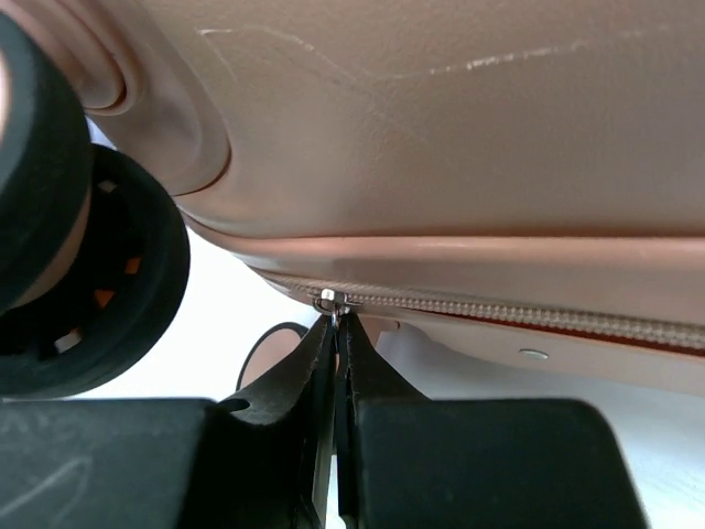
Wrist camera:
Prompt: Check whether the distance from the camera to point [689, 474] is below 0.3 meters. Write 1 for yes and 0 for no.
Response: 1

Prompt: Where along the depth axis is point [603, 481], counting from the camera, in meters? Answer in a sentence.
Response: The z-distance from the camera to point [603, 481] is 0.030 meters.

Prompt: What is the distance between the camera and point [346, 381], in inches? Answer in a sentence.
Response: From the viewpoint of this photo, point [346, 381] is 3.5 inches away.

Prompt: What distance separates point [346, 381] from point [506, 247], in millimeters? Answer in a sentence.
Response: The distance from point [346, 381] to point [506, 247] is 44 millimeters.

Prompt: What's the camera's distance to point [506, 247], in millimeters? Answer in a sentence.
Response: The distance between the lens and point [506, 247] is 91 millimeters.

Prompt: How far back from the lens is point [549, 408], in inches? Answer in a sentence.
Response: Along the camera's viewing axis, point [549, 408] is 1.3 inches out.

